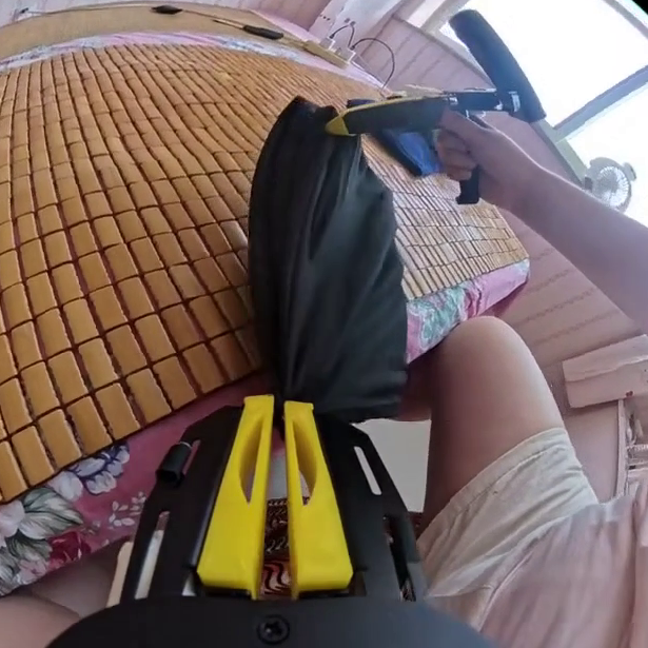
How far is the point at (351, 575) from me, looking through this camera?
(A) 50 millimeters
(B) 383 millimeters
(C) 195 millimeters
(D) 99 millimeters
A

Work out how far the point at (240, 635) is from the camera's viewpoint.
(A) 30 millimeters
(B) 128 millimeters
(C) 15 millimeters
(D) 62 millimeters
A

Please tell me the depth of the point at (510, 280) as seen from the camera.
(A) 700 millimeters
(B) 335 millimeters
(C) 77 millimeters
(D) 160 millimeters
A

